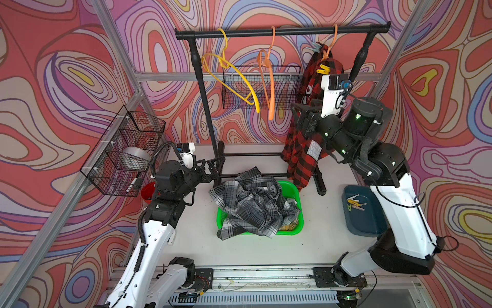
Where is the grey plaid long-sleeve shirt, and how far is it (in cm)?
(253, 203), 76.9 cm
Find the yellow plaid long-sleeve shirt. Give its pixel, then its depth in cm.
(287, 227), 83.8 cm
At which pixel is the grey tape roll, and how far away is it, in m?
(133, 156), 0.701 m
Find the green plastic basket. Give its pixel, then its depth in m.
(290, 190), 0.922 m
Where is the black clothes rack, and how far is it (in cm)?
(190, 35), 57.8 cm
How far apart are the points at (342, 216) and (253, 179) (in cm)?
47.9
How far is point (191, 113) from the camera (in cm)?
109.2
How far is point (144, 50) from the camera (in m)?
0.835
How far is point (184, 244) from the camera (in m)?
0.834
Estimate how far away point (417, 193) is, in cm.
73.4
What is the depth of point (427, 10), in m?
0.701
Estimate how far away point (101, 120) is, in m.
0.725
